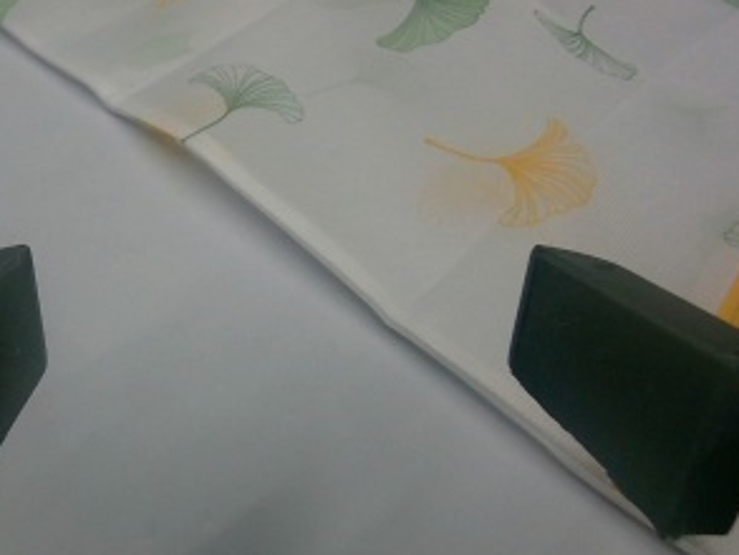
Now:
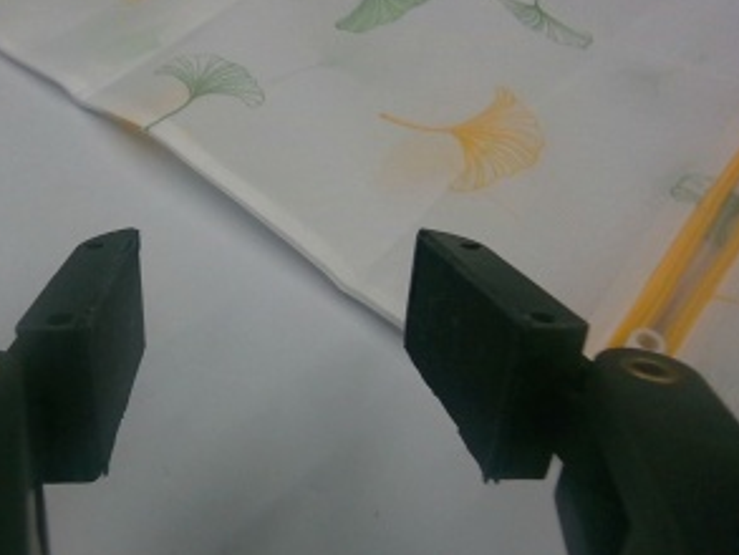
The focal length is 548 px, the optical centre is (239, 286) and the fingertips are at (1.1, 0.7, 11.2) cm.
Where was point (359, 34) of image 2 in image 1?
[401, 53]
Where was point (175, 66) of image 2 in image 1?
[211, 76]
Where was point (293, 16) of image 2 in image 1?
[333, 30]
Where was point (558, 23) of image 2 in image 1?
[603, 53]
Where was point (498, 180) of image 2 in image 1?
[550, 216]
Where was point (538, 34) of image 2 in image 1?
[583, 62]
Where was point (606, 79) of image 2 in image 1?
[654, 114]
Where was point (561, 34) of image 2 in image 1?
[606, 63]
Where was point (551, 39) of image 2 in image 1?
[596, 68]
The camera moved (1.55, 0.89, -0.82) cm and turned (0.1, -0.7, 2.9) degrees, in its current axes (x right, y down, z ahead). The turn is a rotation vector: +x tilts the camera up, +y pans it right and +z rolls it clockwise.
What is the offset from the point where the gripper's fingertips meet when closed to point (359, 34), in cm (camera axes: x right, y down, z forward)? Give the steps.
Same point in image 1: (401, 53)
Lens distortion: small
Corrected for the turn = (401, 53) rotated by (-0.1, 0.7, -2.9) degrees = (396, 45)
Disparity in x = 396 - 359 = 37 px
Pixels from centre = 396 - 239 = 157 px
Depth = (focal length * move right - pixels from centre * move ahead) / disparity = (548 * 1.55 - 157 * (-0.82)) / 37 = (849.4 - (-128.74)) / 37 = 978.14 / 37 = 26.4 cm
Right of the camera ≈ 5.8 cm
Down from the camera ≈ -12.3 cm
From the fingertips = (right, down, depth) - fingertips = (5.8, -12.3, 26.4) - (1.1, 0.7, 11.2) = (4.7, -13.0, 15.2) cm
If I closed now, would that point be between the fingertips? no
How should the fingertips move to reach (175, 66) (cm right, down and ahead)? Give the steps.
Same point in image 1: (211, 76)
Lens distortion: small
Corrected for the turn = (211, 76) rotated by (-0.1, 0.7, -2.9) degrees = (207, 79)
Disparity in x = 207 - 175 = 32 px
Pixels from centre = 207 - 239 = -32 px
Depth = (focal length * move right - pixels from centre * move ahead) / disparity = (548 * 1.55 - (-32) * (-0.82)) / 32 = (849.4 - 26.24) / 32 = 823.16 / 32 = 25.7 cm
Right of the camera = (x - centre x) * depth / focal length = (175 - 239) * 25.7 / 548 = -3.0 cm
Down from the camera = (y - centre y) * depth / focal length = (66 - 286) * 25.7 / 548 = -10.3 cm
From the fingertips = (right, down, depth) - fingertips = (-3.0, -10.3, 25.7) - (1.1, 0.7, 11.2) = (-4.1, -11.0, 14.5) cm
If I closed now, would that point be between the fingertips? no
